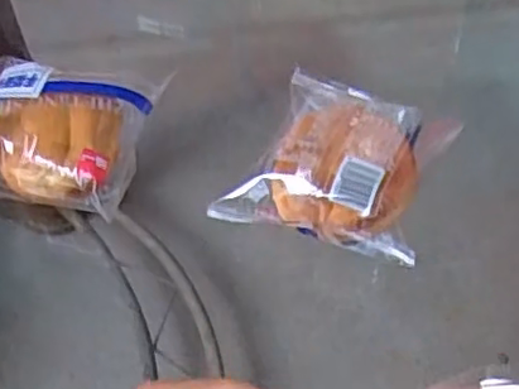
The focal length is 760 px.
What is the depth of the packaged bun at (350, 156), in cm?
42.1
